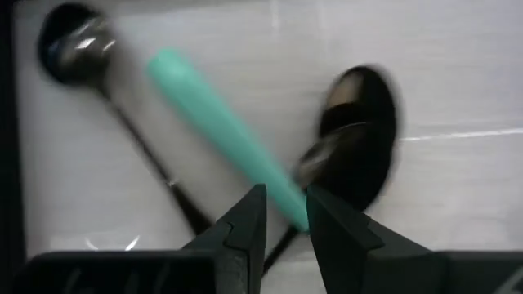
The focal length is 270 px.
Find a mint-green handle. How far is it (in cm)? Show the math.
Location: (188, 92)
Edges: (221, 151), (248, 128)
Span in the image = sqrt((248 - 221)^2 + (151 - 128)^2) = 35 px
Physical span ≈ 1.7 cm
Distance from the camera = focal length * physical span / span in the image = 270 * 1.7 / 35 = 13.1 cm
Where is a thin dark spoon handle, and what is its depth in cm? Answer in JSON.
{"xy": [198, 220], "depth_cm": 13.1}
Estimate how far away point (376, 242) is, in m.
0.060
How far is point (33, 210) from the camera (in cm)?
13.3
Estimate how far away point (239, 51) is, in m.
0.137
